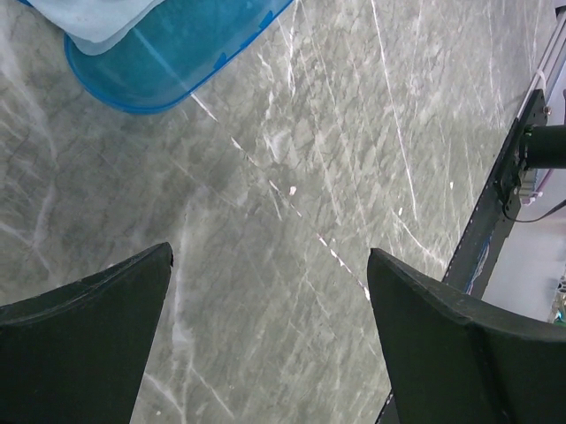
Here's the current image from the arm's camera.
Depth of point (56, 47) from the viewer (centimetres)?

Around 15.4 cm.

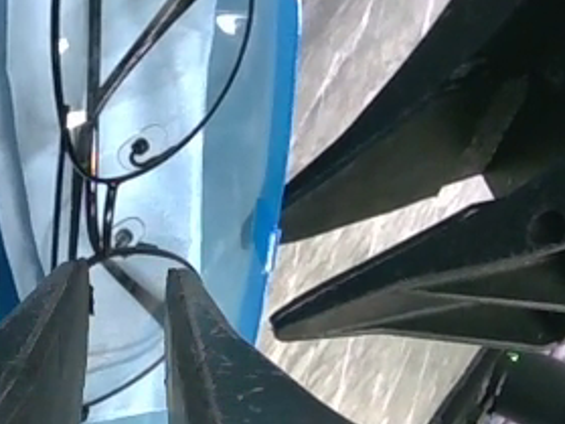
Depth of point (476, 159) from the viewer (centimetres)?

Around 24.3 cm.

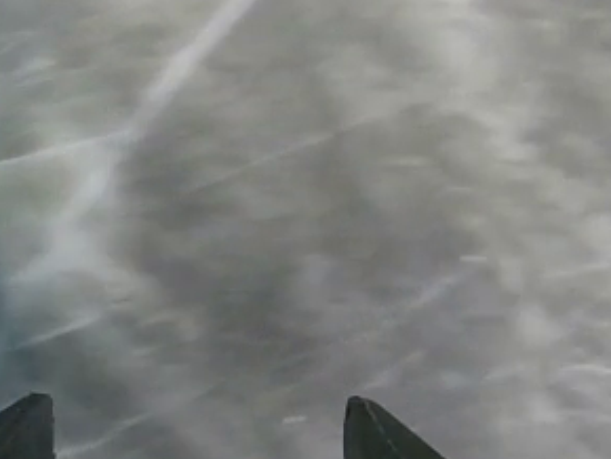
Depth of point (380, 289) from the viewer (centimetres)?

Around 16.1 cm.

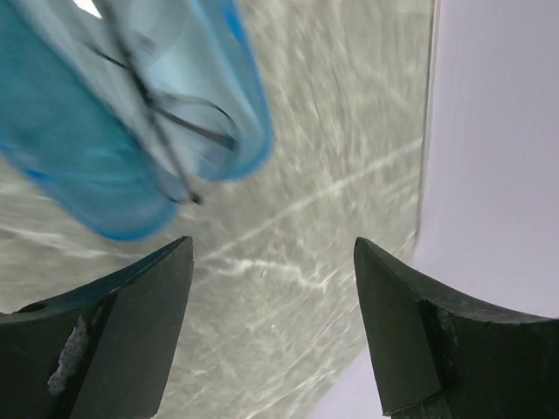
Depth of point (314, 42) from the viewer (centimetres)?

Around 23.8 cm.

